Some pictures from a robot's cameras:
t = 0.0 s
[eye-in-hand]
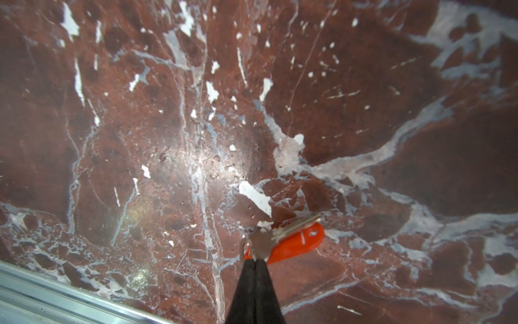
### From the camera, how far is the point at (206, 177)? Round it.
approx. 11 cm

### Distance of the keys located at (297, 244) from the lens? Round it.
approx. 11 cm

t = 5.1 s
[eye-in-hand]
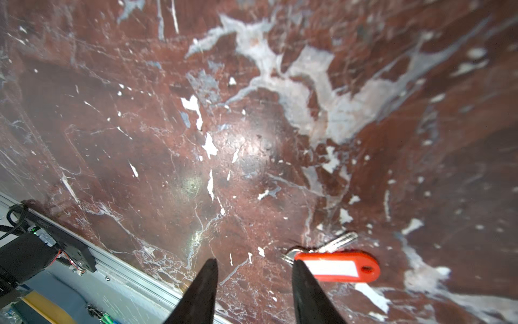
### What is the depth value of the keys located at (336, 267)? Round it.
approx. 11 cm

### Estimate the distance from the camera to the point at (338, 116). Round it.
approx. 8 cm

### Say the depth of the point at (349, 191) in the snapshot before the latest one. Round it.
approx. 10 cm

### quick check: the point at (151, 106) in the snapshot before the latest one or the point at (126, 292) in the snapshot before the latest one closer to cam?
the point at (151, 106) in the snapshot before the latest one

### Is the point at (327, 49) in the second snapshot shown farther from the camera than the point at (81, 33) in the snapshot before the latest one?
nope

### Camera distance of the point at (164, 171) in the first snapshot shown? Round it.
approx. 12 cm

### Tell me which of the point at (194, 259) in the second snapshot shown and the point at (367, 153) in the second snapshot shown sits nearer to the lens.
the point at (367, 153) in the second snapshot shown

